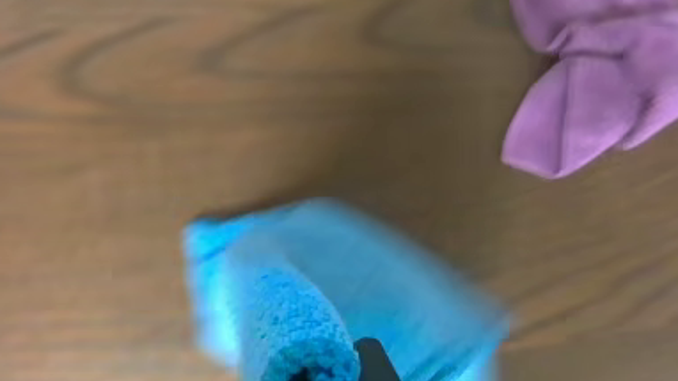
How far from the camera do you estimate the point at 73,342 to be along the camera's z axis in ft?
1.333

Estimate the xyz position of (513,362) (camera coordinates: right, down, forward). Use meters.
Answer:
(0.128, 0.126, 0.427)

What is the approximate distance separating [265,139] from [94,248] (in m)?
0.148

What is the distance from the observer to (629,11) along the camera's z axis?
1.456ft

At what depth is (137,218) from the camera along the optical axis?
1.390ft

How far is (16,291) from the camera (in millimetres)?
409

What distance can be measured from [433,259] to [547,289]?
89 mm

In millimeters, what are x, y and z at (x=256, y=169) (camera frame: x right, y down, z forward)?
(-63, -16, 436)

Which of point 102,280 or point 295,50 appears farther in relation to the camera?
point 295,50

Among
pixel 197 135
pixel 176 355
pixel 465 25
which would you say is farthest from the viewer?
pixel 465 25

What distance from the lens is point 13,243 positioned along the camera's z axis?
41.4cm

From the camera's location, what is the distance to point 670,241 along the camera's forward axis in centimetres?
45.1

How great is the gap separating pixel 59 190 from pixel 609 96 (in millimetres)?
415

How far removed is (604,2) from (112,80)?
0.388 meters

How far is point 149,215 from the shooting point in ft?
1.394

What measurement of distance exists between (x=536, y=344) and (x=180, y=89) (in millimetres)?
331

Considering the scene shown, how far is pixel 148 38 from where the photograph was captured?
0.447 meters

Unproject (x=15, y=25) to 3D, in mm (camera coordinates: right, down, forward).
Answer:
(-253, -129, 441)

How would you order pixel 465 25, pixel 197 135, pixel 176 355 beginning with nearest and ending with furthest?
pixel 176 355
pixel 197 135
pixel 465 25

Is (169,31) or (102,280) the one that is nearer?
(102,280)

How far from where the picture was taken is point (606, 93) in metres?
0.429

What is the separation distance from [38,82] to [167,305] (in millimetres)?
199
